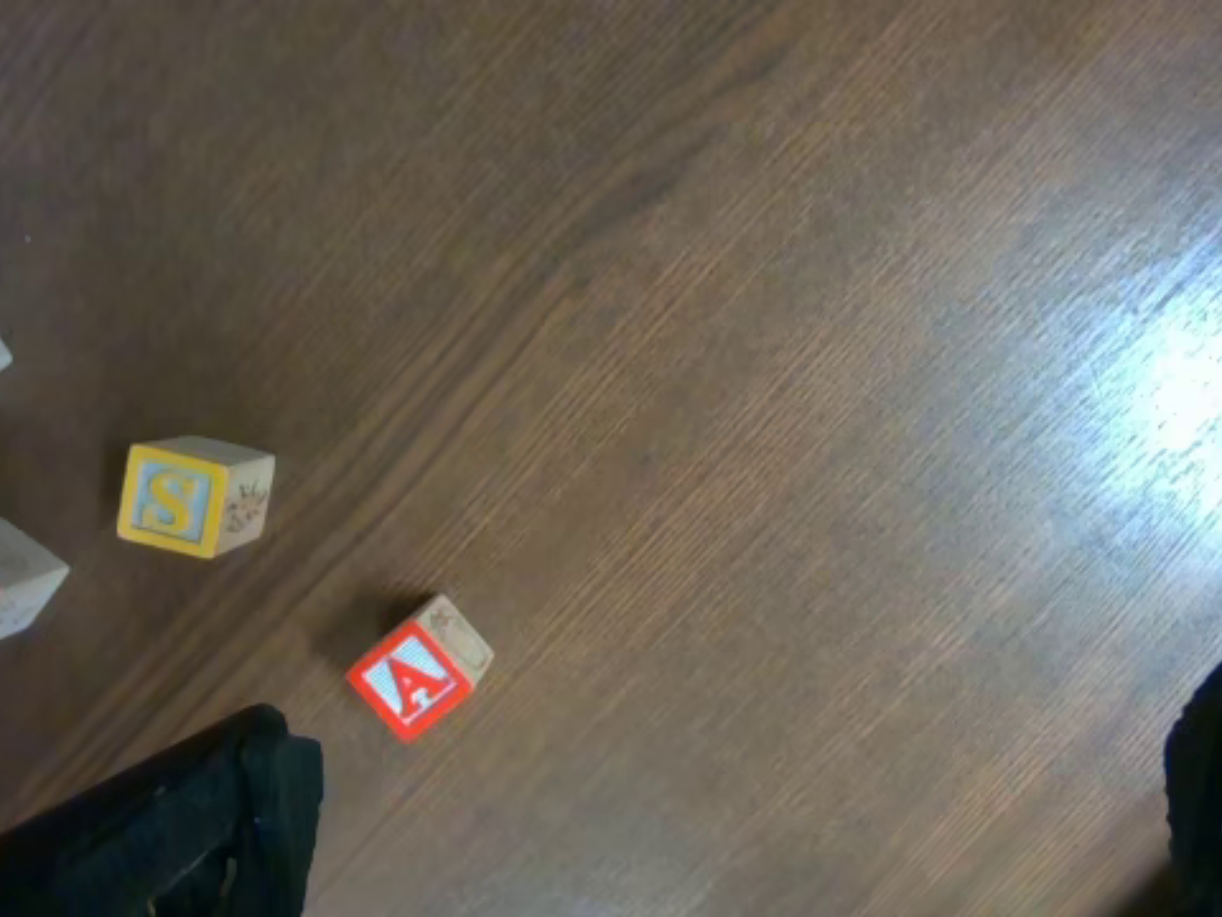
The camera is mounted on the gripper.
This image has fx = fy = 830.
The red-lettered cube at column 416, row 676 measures 1.5 inches across.
